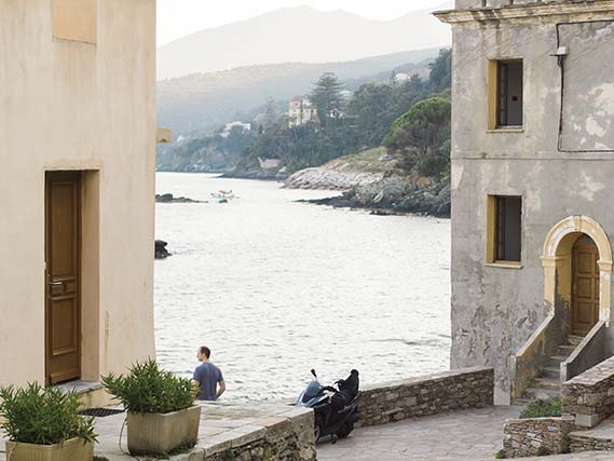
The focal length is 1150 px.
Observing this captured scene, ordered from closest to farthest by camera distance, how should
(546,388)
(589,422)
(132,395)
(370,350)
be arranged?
(132,395) → (589,422) → (546,388) → (370,350)

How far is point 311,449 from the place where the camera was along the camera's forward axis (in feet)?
35.2

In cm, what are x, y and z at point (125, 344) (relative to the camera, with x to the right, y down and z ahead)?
(-177, 111, 1124)

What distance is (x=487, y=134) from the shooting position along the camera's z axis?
23.5 meters

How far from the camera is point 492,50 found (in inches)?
925

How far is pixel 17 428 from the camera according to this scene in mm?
7756

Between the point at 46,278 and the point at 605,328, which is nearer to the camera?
the point at 46,278

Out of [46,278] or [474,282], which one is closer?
[46,278]

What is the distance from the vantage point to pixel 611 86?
867 inches

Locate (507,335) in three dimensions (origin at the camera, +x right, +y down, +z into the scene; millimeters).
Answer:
(4088, 2132, 23487)

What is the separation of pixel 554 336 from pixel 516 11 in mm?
6468

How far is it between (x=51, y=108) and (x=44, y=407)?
327 centimetres

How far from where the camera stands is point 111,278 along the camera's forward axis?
1099 cm

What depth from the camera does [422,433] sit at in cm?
1809

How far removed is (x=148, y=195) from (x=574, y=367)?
1161 centimetres

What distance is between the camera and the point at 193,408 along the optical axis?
8901 mm

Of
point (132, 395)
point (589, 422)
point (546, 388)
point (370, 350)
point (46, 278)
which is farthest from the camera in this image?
point (370, 350)

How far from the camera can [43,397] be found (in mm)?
7822

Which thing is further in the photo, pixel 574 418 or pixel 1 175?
pixel 574 418

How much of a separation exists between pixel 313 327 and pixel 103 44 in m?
43.6

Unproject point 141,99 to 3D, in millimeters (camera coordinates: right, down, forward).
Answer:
(-1629, -1288, 11388)

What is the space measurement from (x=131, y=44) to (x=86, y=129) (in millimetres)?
1130

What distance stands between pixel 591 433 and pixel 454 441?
3.77 m
